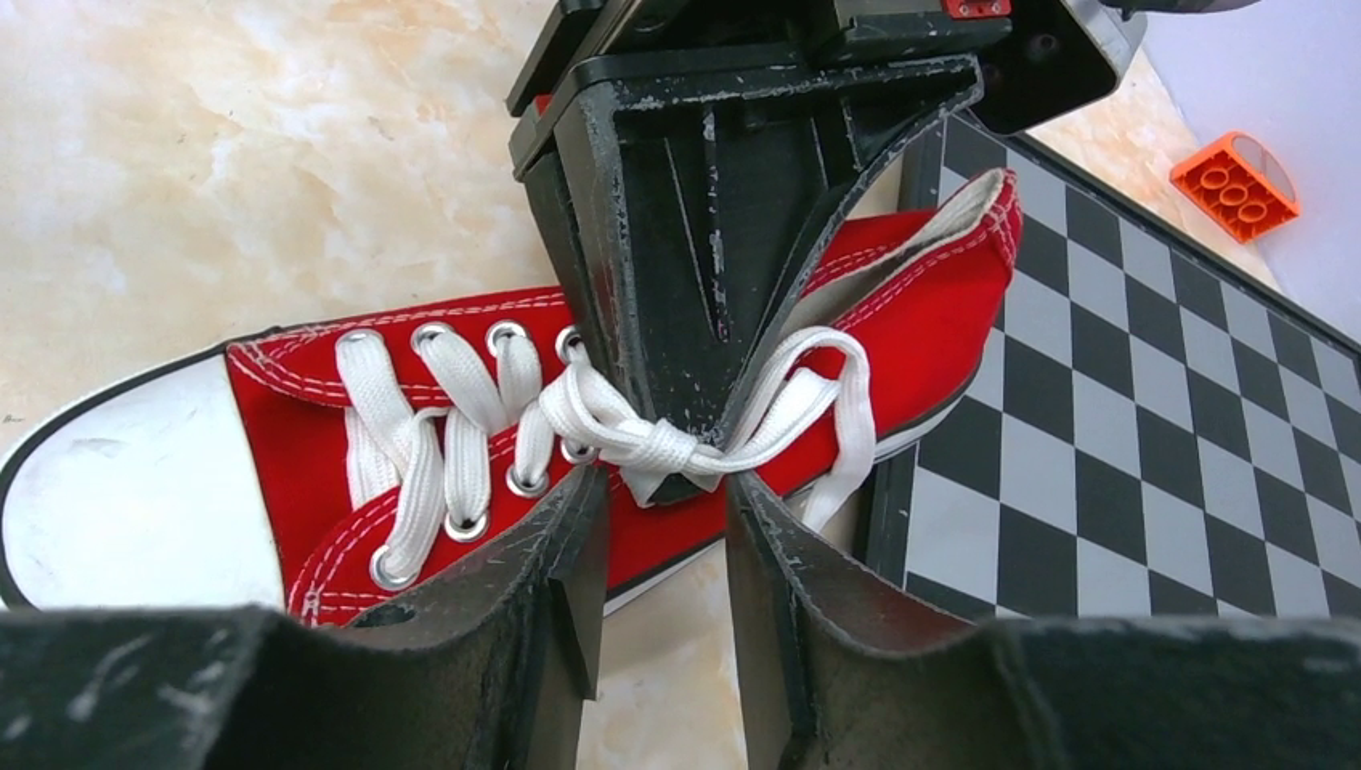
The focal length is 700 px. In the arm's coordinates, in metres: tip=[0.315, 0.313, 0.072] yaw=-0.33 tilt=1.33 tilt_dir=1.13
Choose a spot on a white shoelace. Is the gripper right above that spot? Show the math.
White shoelace: pixel (578, 413)
Where the gripper would land: (662, 485)
Error right in the image ~ -0.021 m
Error up in the image ~ 0.011 m
Image right, in the arm's axes = (cos(yaw), sin(yaw)) = (cos(-0.33), sin(-0.33)) = (0.946, -0.324)
Image up, in the arm's axes = (-sin(yaw), cos(yaw)) = (0.324, 0.946)
Move = error right * image right + error up * image up = -0.021 * (0.946, -0.324) + 0.011 * (0.324, 0.946) = (-0.016, 0.017) m
New position = tip + move = (0.315, 0.313) + (-0.016, 0.017) = (0.299, 0.330) m
Distance to move = sqrt((-0.016)**2 + 0.017**2) = 0.023 m
Lined up (within 0.02 m)? 0.023 >= 0.02, so no
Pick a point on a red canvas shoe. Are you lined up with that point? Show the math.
Red canvas shoe: pixel (262, 474)
Where the gripper would land: (662, 485)
Error right in the image ~ -0.077 m
Error up in the image ~ -0.002 m
Image right, in the arm's axes = (cos(yaw), sin(yaw)) = (cos(-0.33), sin(-0.33)) = (0.946, -0.324)
Image up, in the arm's axes = (-sin(yaw), cos(yaw)) = (0.324, 0.946)
Move = error right * image right + error up * image up = -0.077 * (0.946, -0.324) + (-0.002) * (0.324, 0.946) = (-0.073, 0.023) m
New position = tip + move = (0.315, 0.313) + (-0.073, 0.023) = (0.242, 0.336) m
Distance to move = sqrt((-0.073)**2 + 0.023**2) = 0.077 m
Lined up (within 0.02 m)? 0.077 >= 0.02, so no
